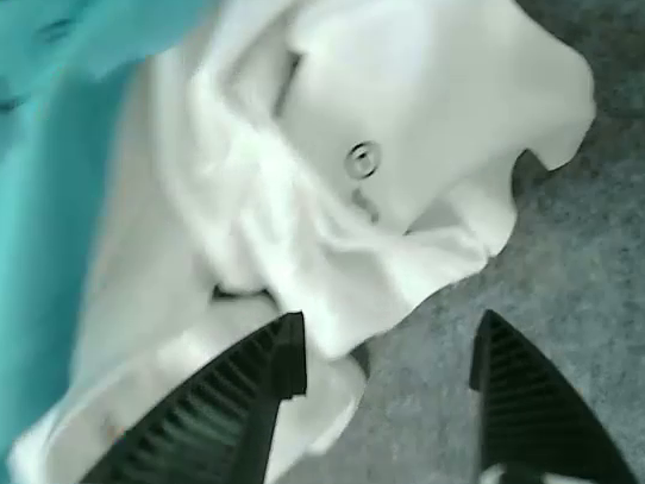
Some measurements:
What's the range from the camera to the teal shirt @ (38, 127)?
Around 4.4in.

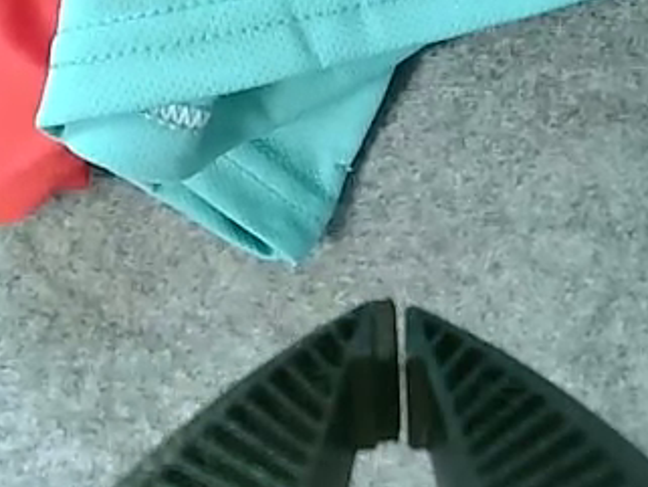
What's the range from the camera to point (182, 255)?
Around 9.8in.

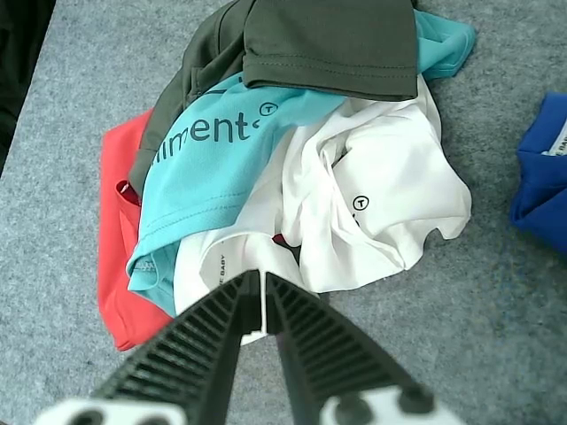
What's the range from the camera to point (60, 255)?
Around 14.5in.

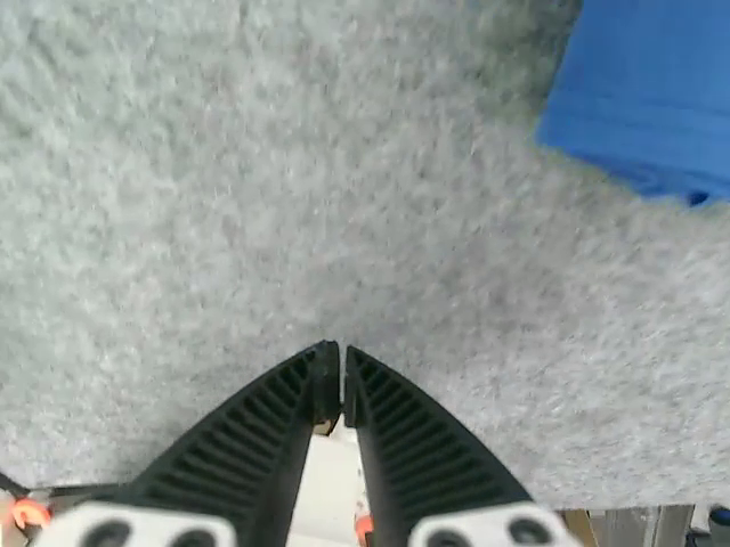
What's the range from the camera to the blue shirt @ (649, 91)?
Around 5.6in.

